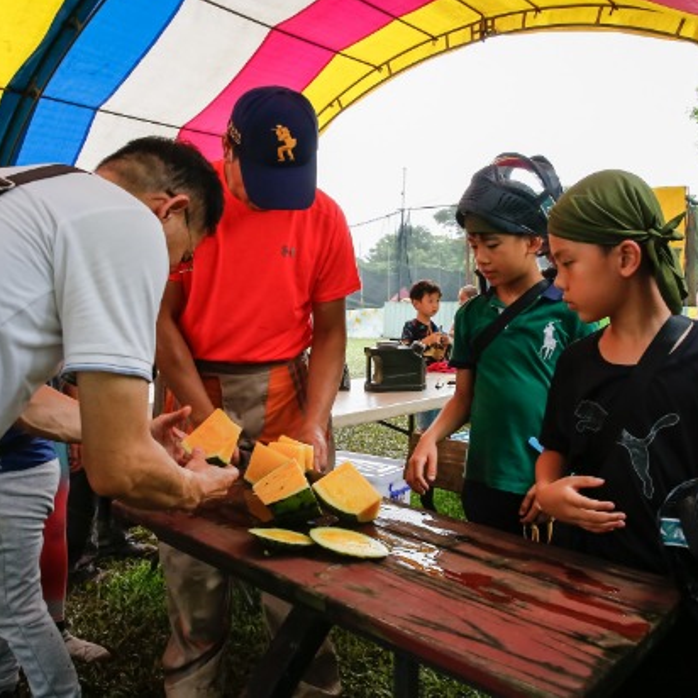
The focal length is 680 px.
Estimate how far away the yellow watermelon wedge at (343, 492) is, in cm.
189.6
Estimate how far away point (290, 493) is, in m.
1.82
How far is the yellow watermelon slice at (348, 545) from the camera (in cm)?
165.4
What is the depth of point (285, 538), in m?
1.65
